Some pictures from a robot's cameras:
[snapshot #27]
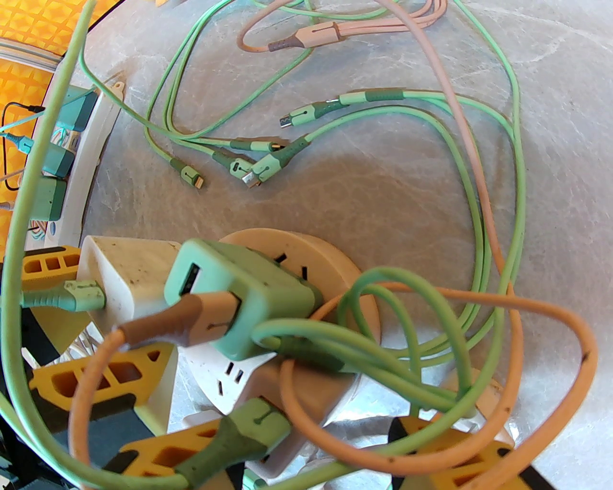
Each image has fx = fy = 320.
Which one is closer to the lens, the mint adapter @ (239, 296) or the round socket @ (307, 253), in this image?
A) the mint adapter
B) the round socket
A)

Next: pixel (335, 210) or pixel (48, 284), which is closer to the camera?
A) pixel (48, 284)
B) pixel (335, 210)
A)

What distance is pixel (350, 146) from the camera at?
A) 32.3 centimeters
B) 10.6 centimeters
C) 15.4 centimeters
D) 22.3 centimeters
C)

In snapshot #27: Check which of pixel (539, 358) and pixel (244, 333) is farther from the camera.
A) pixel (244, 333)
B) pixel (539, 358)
B)

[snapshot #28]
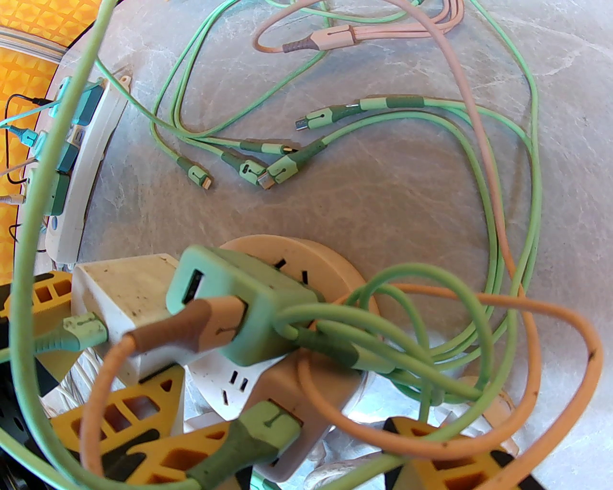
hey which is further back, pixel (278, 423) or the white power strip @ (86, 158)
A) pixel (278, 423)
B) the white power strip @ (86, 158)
B)

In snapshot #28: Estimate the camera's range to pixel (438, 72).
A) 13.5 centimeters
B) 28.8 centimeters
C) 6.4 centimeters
A)

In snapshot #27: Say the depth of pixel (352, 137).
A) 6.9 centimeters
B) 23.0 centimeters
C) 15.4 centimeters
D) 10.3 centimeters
C)

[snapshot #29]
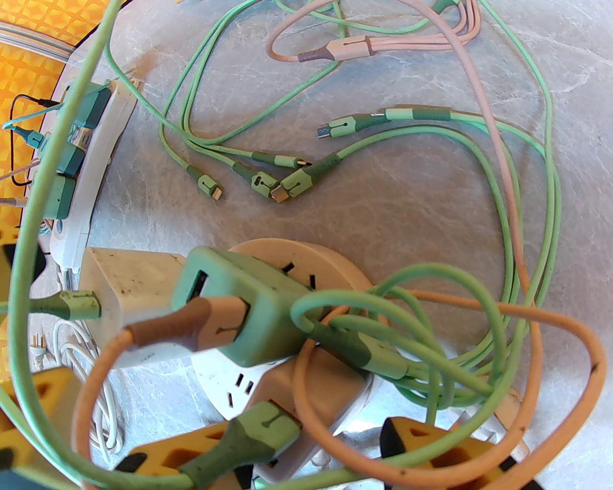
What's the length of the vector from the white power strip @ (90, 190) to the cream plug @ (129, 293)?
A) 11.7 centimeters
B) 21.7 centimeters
B)

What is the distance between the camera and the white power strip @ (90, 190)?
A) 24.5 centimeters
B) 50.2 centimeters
A)

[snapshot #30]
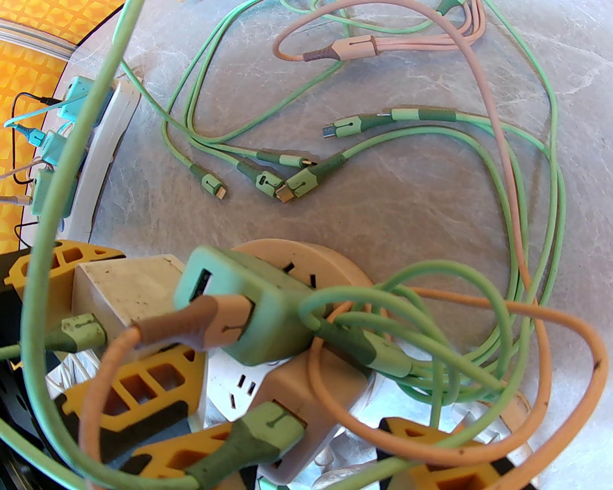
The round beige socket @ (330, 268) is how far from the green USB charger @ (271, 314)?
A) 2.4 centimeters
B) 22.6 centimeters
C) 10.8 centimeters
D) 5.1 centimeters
D)

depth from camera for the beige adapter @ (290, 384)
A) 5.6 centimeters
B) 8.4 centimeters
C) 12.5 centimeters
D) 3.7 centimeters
B)

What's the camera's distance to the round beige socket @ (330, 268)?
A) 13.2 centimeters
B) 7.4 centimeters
A)

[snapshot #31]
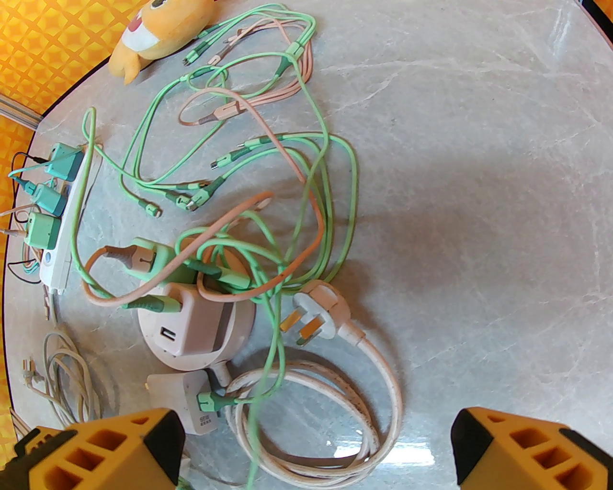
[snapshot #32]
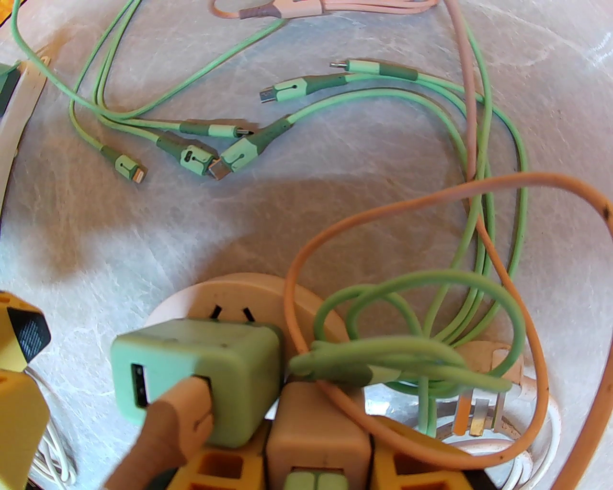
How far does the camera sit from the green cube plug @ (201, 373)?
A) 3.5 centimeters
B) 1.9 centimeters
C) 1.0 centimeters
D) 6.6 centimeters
D)

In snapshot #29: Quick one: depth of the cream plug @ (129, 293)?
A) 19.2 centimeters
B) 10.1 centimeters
B)

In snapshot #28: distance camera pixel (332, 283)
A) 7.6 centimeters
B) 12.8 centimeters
B)

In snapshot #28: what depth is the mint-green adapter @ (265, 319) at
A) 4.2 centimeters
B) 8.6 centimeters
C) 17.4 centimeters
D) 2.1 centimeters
B)

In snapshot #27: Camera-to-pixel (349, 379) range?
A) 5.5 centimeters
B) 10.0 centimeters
B)

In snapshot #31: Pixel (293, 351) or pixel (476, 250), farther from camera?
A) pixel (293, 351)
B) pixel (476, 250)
A)

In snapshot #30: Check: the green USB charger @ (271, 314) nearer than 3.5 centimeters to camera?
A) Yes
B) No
B)

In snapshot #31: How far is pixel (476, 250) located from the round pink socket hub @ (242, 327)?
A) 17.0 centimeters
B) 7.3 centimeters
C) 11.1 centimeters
A)

